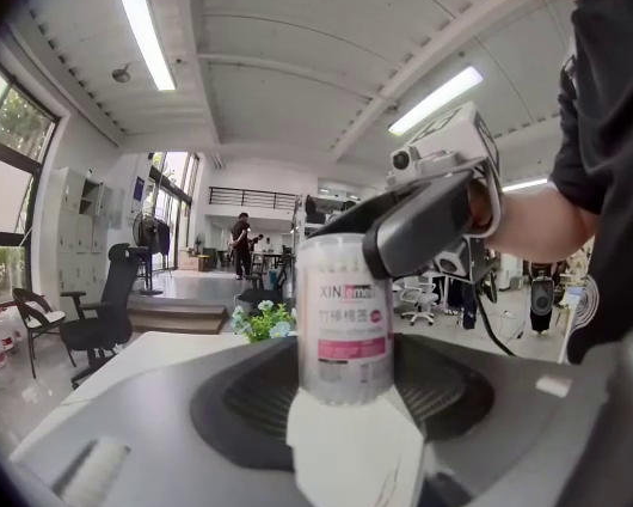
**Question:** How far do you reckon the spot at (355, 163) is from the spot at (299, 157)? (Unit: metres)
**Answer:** 1.066

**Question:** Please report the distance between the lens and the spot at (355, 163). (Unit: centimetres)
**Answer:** 312.3

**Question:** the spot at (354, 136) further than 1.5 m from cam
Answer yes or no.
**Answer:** yes

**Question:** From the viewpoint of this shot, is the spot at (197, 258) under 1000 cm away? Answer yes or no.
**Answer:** yes

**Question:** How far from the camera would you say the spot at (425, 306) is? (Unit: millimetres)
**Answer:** 2614

